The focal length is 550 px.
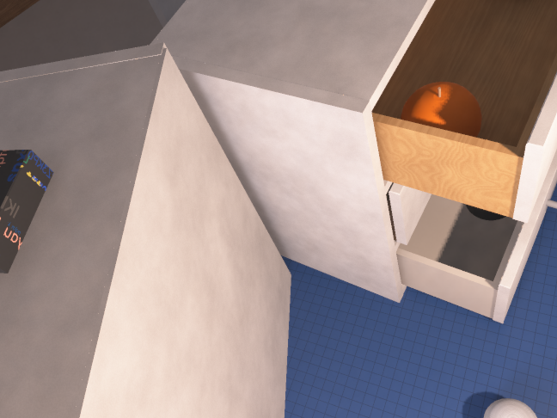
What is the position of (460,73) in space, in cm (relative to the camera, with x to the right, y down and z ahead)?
(18.9, -14.0, 57.4)

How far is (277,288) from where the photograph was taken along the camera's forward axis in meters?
0.711

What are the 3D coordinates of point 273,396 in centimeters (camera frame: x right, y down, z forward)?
(-0.6, 22.1, 65.3)

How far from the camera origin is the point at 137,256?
14.57 inches

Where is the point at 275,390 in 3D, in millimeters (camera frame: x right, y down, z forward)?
(-4, 217, 663)

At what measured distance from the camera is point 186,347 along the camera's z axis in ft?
1.418

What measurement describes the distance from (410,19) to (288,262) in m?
0.426

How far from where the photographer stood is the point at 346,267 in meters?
0.718

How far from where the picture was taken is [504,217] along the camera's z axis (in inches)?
29.08

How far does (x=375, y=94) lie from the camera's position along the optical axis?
43.5cm

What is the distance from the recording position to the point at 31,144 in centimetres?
42.4

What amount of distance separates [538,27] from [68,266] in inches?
20.42

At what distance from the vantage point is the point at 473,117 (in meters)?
0.478

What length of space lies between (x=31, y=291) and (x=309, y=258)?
46.1 centimetres

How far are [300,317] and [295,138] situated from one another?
1.076 feet

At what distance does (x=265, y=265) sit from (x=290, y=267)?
0.139 meters

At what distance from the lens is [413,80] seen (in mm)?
585
